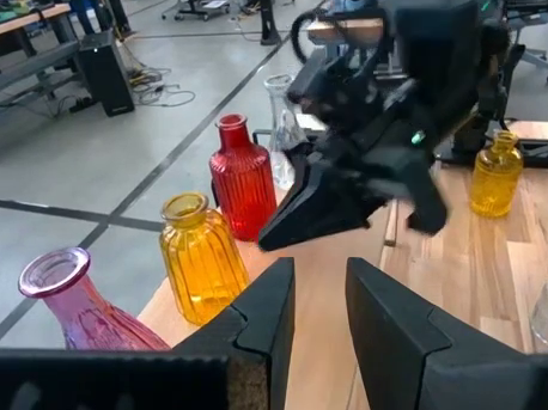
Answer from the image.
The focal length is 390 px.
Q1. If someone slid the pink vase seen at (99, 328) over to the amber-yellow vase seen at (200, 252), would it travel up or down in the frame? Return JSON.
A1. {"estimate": "up"}

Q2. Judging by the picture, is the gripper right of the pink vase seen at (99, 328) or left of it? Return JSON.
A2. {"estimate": "right"}

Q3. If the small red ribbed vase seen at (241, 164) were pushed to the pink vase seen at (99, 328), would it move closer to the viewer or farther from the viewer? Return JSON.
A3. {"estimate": "closer"}

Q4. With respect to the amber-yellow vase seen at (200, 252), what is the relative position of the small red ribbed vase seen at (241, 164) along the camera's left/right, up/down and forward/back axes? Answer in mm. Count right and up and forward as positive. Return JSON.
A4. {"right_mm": 22, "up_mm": 74, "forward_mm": 68}

